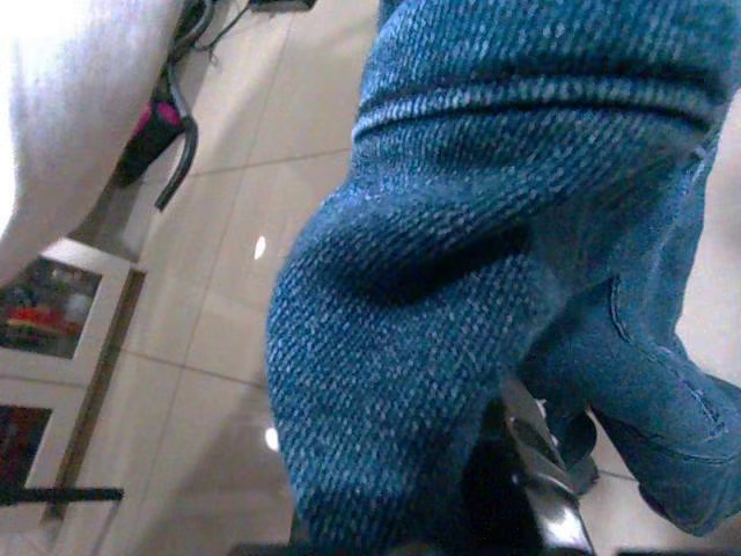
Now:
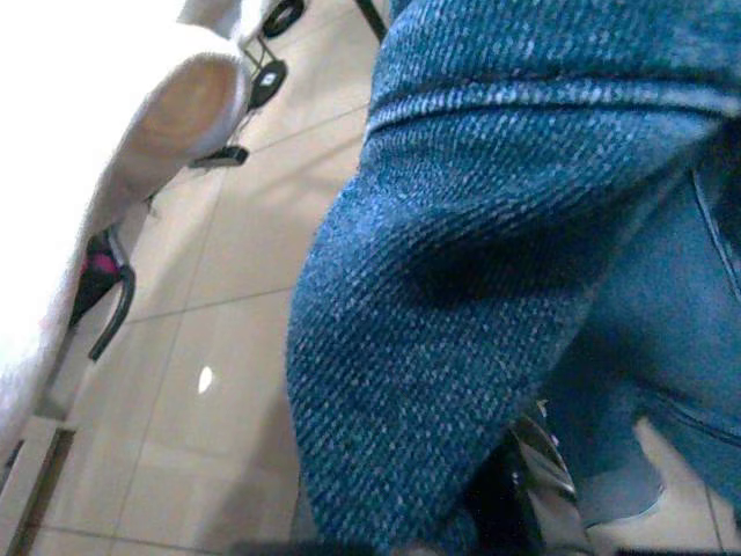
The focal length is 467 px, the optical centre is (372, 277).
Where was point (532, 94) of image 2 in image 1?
moved
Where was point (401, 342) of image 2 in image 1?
moved
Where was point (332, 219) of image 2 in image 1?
moved
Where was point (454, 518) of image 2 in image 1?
on the gripper
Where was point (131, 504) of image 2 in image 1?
[197, 341]
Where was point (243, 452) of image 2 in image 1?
hidden
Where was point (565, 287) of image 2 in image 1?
on the gripper
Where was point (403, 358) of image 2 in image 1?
moved
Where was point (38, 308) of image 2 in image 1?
out of view
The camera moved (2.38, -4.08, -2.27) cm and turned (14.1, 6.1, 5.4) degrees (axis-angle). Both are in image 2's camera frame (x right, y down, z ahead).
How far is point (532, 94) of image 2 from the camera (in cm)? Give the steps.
Match in image 1: it moved, so can't triangulate
Depth by eye ~ 5.4 cm
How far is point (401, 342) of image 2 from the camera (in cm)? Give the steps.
Match in image 1: it moved, so can't triangulate
Depth by eye ~ 5.7 cm
